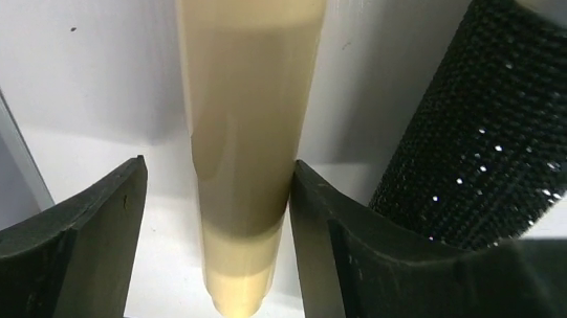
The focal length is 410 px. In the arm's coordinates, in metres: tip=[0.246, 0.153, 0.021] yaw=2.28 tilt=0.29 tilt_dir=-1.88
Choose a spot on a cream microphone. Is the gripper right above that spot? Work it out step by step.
Cream microphone: pixel (253, 71)
Going straight down, the gripper lands at: (216, 169)
Offset right in the picture: about 0.015 m
Offset up in the picture: about 0.056 m
Picture right, in the arm's axes = (cos(yaw), sin(yaw)) = (cos(2.28), sin(2.28)) = (-0.651, 0.759)
Picture up, in the arm's axes = (-sin(yaw), cos(yaw)) = (-0.759, -0.651)
Move = offset right * picture right + offset up * picture up = 0.015 * (-0.651, 0.759) + 0.056 * (-0.759, -0.651) = (-0.052, -0.025) m
New position = tip + move = (0.246, 0.153) + (-0.052, -0.025) = (0.194, 0.128) m
Length of the move = sqrt((-0.052)^2 + (-0.025)^2) = 0.058 m
Lined up (within 0.02 m)? 0.058 >= 0.02, so no
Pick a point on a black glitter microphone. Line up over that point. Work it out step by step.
Black glitter microphone: pixel (483, 123)
Going straight down, the gripper lands at: (216, 169)
Offset right in the picture: about 0.066 m
Offset up in the picture: about 0.050 m
Picture right, in the arm's axes = (cos(yaw), sin(yaw)) = (cos(2.28), sin(2.28)) = (-0.651, 0.759)
Picture up, in the arm's axes = (-sin(yaw), cos(yaw)) = (-0.759, -0.651)
Move = offset right * picture right + offset up * picture up = 0.066 * (-0.651, 0.759) + 0.050 * (-0.759, -0.651) = (-0.081, 0.018) m
New position = tip + move = (0.246, 0.153) + (-0.081, 0.018) = (0.165, 0.171) m
Length of the move = sqrt((-0.081)^2 + 0.018^2) = 0.083 m
Lined up before moving (within 0.02 m)? 0.083 >= 0.02, so no
